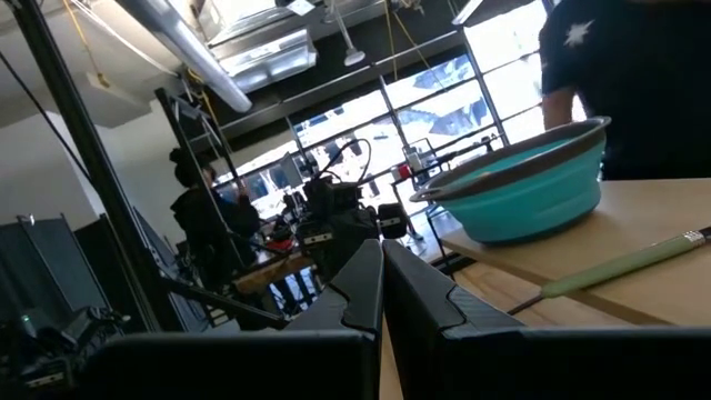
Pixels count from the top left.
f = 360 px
Q1. Of pixel (239, 156) and pixel (539, 245), which has the smaller depth? Tell me briefly.
A1. Looks like pixel (539, 245).

Q2. Estimate the camera's range to pixel (674, 231). Tell me briefly.
A2. Around 0.9 ft.

Q3. What's the camera depth reading for pixel (650, 237)? Tell me briefly.
A3. It's roughly 0.9 ft from the lens.

Q4. Which is the far one, pixel (24, 267) or pixel (204, 232)? Tell me briefly.
A4. Pixel (24, 267).

Q5. quick q: pixel (416, 130) under 20 ft from the cam?
A5. Yes

Q6. Estimate the true distance between pixel (239, 156) and pixel (416, 130). Tell me briefly.
A6. Estimated: 7.2 ft.

